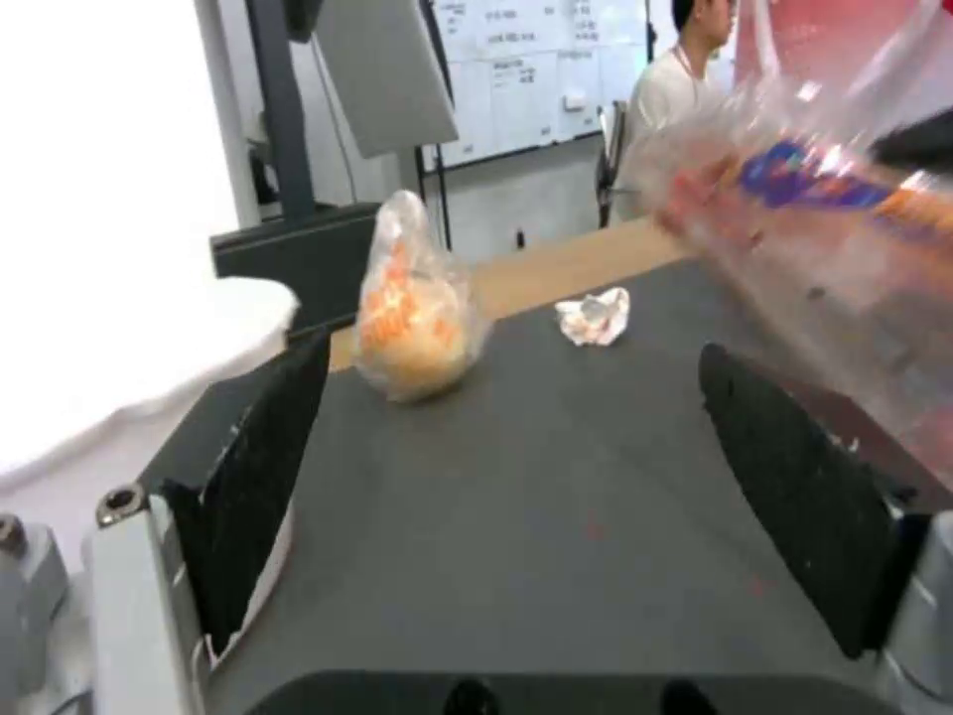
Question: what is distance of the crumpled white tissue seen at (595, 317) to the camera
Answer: 15.0 inches

